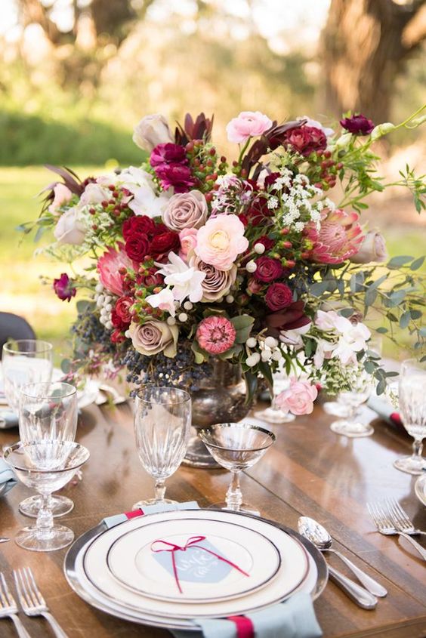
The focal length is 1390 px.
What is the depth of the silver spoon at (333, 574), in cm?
158.2
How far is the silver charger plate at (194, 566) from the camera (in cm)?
155.9
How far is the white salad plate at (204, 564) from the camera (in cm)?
158.0
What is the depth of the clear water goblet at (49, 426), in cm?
174.5
